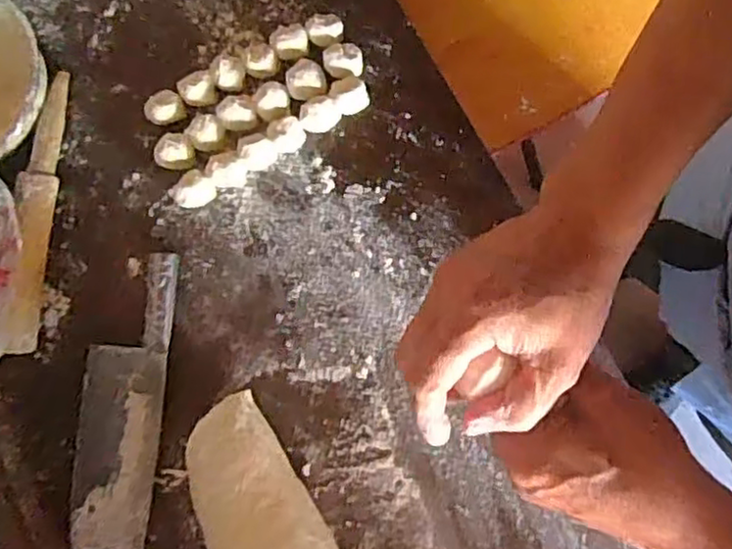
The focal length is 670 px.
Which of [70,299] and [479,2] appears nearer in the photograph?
[70,299]

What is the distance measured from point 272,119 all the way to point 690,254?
473mm

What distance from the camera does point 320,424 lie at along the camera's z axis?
0.731 metres

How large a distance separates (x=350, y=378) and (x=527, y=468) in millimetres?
408

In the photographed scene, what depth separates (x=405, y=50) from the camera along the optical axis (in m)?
0.751

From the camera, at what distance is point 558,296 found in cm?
31.1

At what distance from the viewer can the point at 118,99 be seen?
801mm

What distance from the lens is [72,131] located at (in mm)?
807

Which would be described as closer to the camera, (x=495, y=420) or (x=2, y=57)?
(x=495, y=420)

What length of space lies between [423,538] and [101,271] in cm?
44.2

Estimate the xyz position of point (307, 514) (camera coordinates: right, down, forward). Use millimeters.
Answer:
(-50, 219, 691)

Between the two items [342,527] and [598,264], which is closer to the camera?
[598,264]

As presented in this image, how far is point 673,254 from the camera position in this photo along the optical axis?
17.69 inches

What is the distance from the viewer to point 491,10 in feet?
2.941

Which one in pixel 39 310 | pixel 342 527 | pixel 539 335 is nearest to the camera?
pixel 539 335

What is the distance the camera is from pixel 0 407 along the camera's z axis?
0.783 metres

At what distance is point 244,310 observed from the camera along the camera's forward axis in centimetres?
75.1

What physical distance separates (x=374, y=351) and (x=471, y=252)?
1.328 feet

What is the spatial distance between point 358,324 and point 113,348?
0.259m

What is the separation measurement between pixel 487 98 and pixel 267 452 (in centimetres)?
52.7

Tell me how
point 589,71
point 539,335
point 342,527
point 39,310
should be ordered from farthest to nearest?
point 589,71
point 39,310
point 342,527
point 539,335

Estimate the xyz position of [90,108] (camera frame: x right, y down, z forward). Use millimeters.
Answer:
(-317, -198, 804)

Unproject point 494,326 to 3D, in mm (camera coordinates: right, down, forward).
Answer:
(58, 22, 304)
